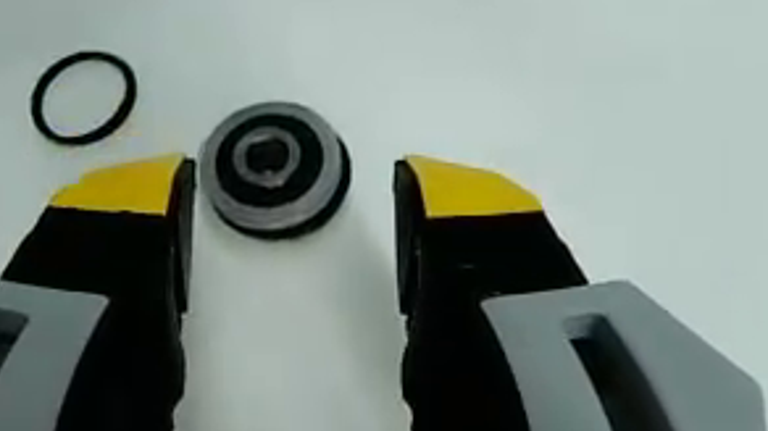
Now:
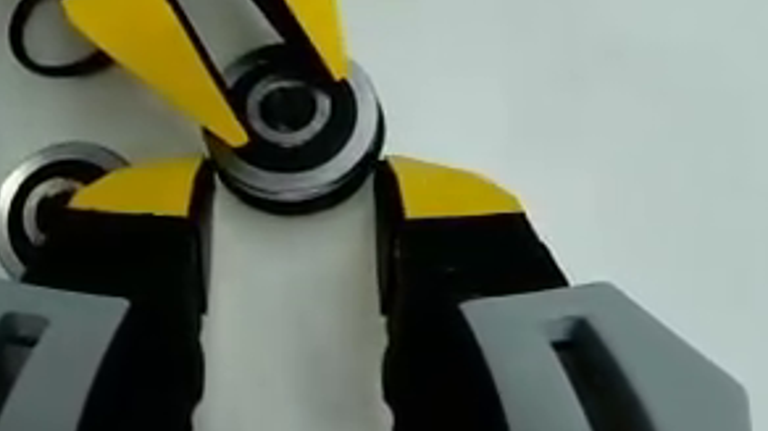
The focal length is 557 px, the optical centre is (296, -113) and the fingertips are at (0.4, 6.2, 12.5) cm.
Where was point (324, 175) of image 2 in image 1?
[303, 205]
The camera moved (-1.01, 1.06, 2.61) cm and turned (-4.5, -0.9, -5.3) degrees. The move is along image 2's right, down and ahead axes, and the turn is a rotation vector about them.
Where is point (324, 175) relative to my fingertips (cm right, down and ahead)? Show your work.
Match in image 1: (303, 205)
Lens distortion: too large to triangulate
Depth: about 10.9 cm
Right of the camera: about 0.6 cm
Down from the camera: about 6.2 cm
From the fingertips = (right, down, depth) - fingertips = (0.6, 6.2, 10.9) - (0.4, 6.2, 12.5) = (0.2, 0.0, -1.6) cm
Between the fingers? yes
